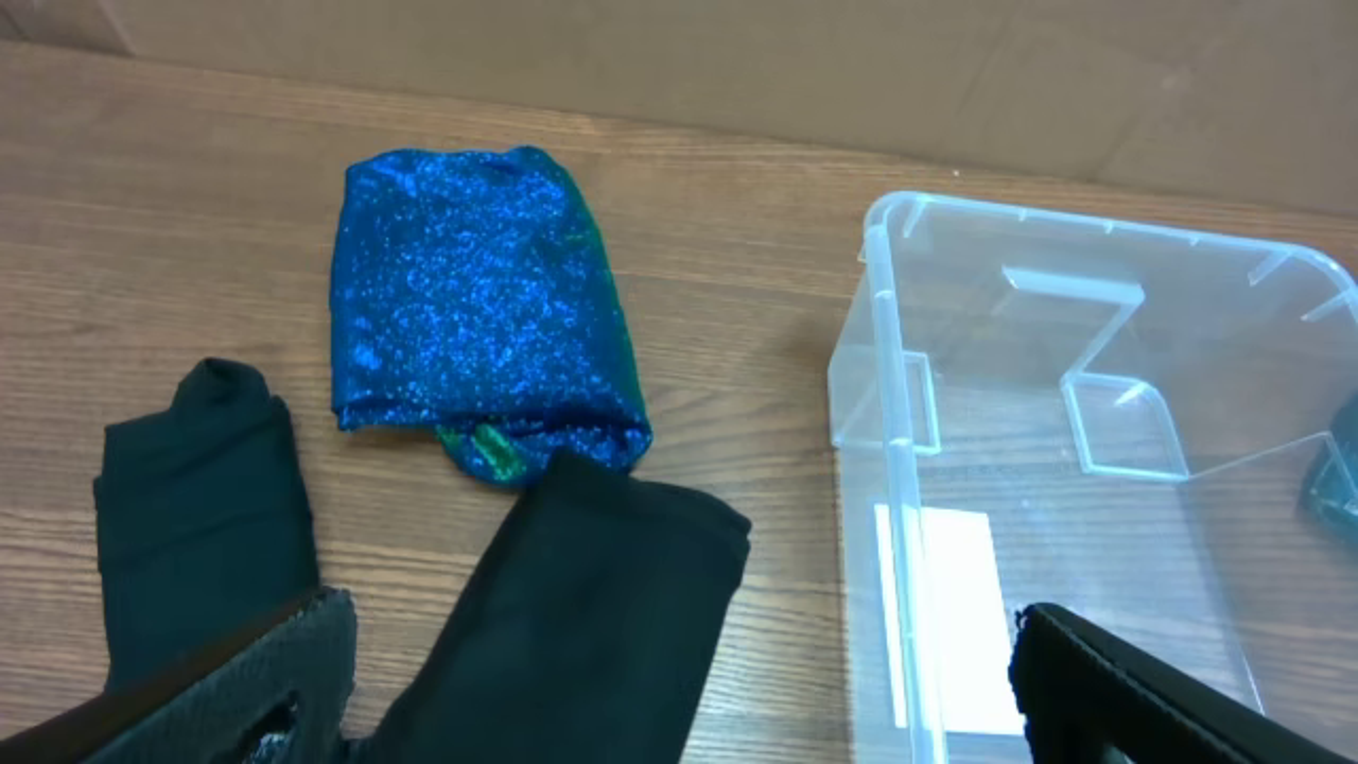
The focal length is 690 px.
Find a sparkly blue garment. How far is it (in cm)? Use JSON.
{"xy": [478, 330], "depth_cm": 38.8}
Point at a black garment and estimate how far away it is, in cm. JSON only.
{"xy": [200, 495], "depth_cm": 34.7}
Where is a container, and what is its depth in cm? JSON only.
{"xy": [1095, 363], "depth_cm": 47.1}
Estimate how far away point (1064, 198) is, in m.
0.591
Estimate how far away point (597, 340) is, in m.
0.405
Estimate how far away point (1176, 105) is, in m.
0.543
